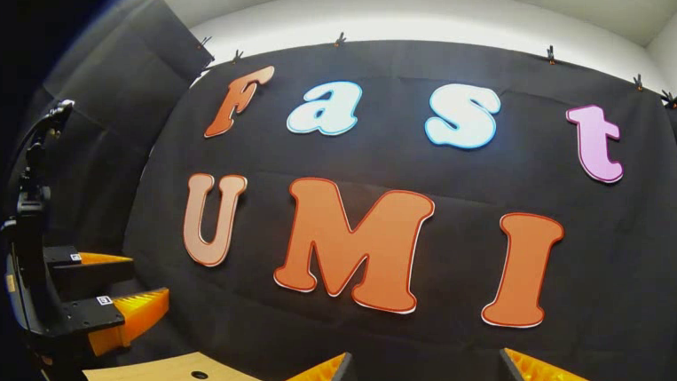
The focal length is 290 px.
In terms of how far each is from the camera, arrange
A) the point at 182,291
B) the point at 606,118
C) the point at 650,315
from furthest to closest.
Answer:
the point at 182,291
the point at 606,118
the point at 650,315

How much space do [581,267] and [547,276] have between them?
0.334ft

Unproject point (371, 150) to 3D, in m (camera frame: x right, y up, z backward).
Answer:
(0.077, 0.113, -0.697)

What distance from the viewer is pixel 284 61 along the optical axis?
0.970 metres

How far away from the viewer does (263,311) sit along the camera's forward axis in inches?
26.40

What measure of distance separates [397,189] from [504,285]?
0.347m

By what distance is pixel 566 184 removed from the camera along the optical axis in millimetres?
525

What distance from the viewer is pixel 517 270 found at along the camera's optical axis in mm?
505

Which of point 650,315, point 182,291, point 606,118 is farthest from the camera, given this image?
point 182,291

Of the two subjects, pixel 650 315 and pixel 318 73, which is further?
pixel 318 73

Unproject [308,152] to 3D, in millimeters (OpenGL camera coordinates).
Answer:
(-83, 115, -752)

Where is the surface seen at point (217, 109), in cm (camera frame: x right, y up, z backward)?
(-47.2, 35.4, -97.4)

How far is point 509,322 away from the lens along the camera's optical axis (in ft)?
1.572

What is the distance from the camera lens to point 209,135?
36.60 inches

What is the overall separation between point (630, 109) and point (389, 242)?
0.931 m

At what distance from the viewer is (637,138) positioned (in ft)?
1.592

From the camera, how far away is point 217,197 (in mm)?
813

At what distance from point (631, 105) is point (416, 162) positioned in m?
0.804

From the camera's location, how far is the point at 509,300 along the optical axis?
0.493 metres

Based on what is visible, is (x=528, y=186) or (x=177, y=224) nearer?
(x=528, y=186)

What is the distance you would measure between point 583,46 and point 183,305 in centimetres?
183.3

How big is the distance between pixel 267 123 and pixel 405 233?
22.33 inches
